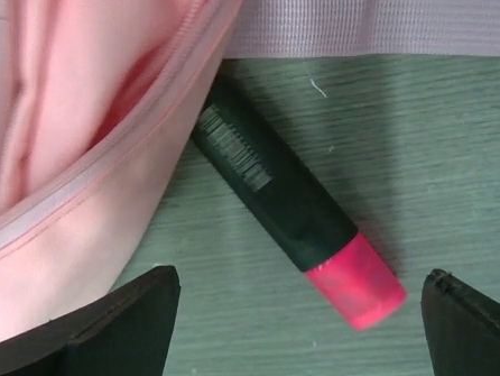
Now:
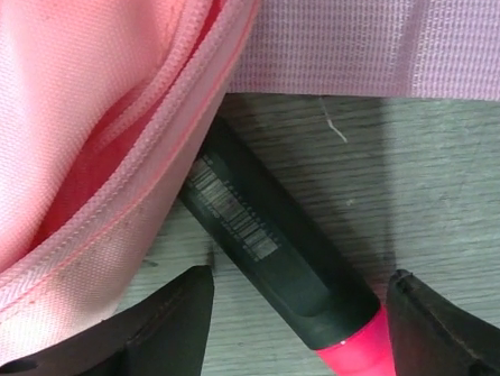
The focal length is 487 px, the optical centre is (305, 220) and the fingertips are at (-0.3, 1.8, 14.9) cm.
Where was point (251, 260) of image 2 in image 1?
[250, 191]
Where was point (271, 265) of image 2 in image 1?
[266, 194]
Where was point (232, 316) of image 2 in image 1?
[237, 251]
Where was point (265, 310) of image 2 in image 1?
[266, 245]
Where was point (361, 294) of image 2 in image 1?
[341, 222]
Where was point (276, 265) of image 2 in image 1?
[270, 194]
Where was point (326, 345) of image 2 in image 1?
[313, 265]
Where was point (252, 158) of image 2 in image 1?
[254, 112]
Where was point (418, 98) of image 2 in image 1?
[378, 55]
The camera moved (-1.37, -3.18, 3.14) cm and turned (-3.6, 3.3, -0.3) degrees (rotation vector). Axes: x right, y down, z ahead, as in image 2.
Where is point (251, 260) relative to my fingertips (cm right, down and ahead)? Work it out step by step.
Match in image 1: (250, 191)
Lens distortion: small
With the camera's turn undone = (250, 191) rotated by (3.6, -3.3, 0.3) degrees = (221, 159)
Shift in y = 159 - 260 = -101 px
Pixels from centre = 159 - 220 = -61 px
Depth = (focal length * move down - pixels from centre * move ahead) / shift = (487 * (-3.18) - (-61) * 3.14) / (-101) = (-1548.66 - (-191.54)) / (-101) = -1357.12 / (-101) = 13.4 cm
Right of the camera = (x - centre x) * depth / focal length = (251 - 305) * 13.4 / 487 = -1.5 cm
Down from the camera = (y - centre y) * depth / focal length = (260 - 220) * 13.4 / 487 = 1.1 cm
Offset = (right, down, depth) - fingertips = (-1.5, 1.1, 13.4) - (-0.3, 1.8, 14.9) = (-1.2, -0.7, -1.5) cm
Between the fingers? maybe
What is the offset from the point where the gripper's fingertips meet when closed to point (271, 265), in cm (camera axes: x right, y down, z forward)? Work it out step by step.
Match in image 1: (266, 194)
Lens distortion: small
With the camera's turn undone = (266, 194) rotated by (3.6, -3.3, 0.3) degrees = (238, 163)
Shift in y = 163 - 265 = -102 px
Pixels from centre = 163 - 220 = -57 px
Depth = (focal length * move down - pixels from centre * move ahead) / shift = (487 * (-3.18) - (-57) * 3.14) / (-102) = (-1548.66 - (-178.98)) / (-102) = -1369.68 / (-102) = 13.4 cm
Right of the camera = (x - centre x) * depth / focal length = (271 - 305) * 13.4 / 487 = -0.9 cm
Down from the camera = (y - centre y) * depth / focal length = (265 - 220) * 13.4 / 487 = 1.2 cm
Offset = (right, down, depth) - fingertips = (-0.9, 1.2, 13.4) - (-0.3, 1.8, 14.9) = (-0.6, -0.6, -1.5) cm
Between the fingers? maybe
